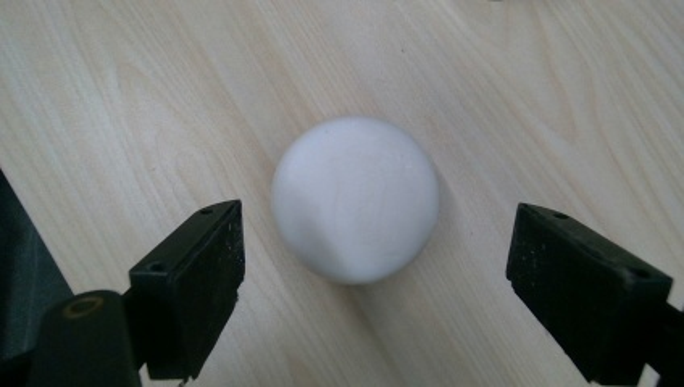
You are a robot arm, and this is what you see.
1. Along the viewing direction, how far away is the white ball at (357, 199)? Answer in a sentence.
Relative to the camera, the white ball at (357, 199) sits at a depth of 0.128m.
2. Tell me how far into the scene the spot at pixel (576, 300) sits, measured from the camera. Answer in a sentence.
From where the picture was taken, the spot at pixel (576, 300) is about 0.071m away.
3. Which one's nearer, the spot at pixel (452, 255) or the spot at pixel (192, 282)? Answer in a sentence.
Of the spot at pixel (452, 255) and the spot at pixel (192, 282), nearest the camera position is the spot at pixel (192, 282).
